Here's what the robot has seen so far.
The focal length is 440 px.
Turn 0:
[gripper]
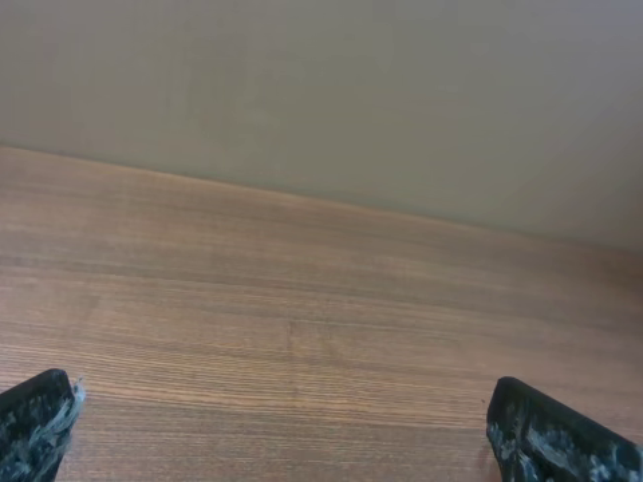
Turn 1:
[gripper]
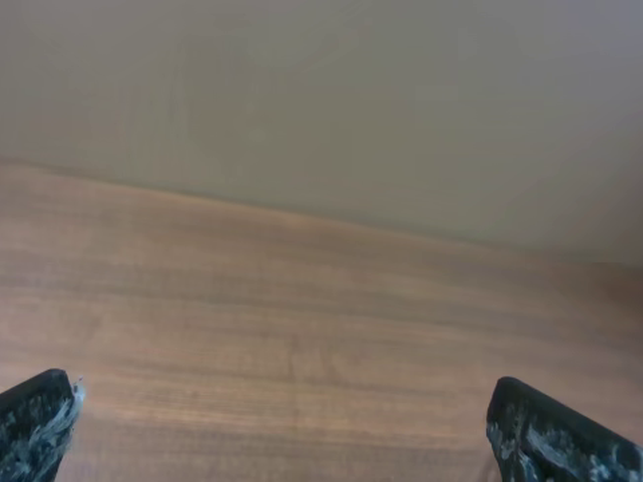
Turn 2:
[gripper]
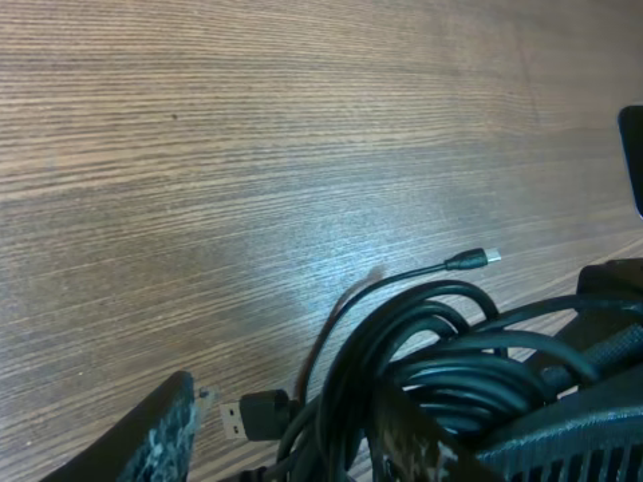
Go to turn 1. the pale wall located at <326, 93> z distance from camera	22.7 inches
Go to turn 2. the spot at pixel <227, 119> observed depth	8.4 inches
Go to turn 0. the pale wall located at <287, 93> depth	22.5 inches
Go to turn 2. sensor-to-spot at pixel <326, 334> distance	8.9 inches
